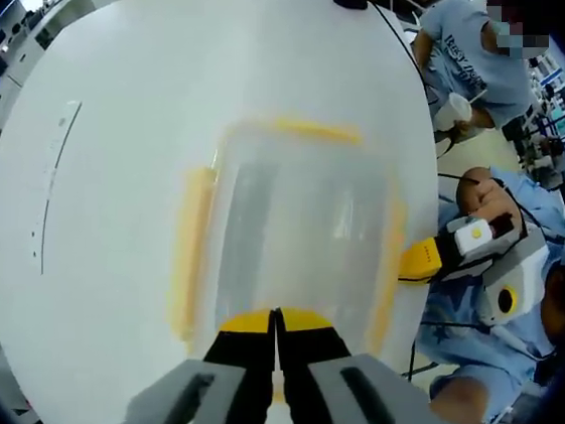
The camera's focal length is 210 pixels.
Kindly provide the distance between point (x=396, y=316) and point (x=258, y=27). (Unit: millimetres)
It's about 451 millimetres.

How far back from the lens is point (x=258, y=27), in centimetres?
It's roughly 24.0 centimetres from the lens.

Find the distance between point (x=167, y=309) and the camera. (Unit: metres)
The depth is 0.182 metres.

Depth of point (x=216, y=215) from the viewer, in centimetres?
Maybe 20.1 centimetres.

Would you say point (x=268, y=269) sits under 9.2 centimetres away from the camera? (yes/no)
no

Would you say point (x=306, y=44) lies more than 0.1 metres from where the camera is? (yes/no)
yes

